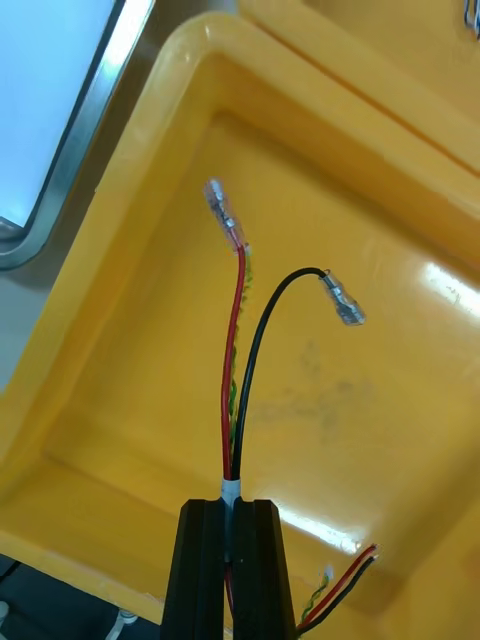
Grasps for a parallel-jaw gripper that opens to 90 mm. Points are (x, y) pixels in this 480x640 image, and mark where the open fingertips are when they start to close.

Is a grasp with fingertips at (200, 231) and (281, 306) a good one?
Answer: No

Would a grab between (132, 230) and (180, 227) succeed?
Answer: No

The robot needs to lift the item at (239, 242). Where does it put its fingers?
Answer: [[217, 269], [269, 263]]

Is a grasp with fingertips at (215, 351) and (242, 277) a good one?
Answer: No

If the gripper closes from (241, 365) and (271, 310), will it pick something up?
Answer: Yes

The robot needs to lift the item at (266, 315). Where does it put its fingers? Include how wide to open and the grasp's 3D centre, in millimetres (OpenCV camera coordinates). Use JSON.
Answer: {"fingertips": [[227, 330], [285, 345]], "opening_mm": 39, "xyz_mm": [16, 12, 255]}

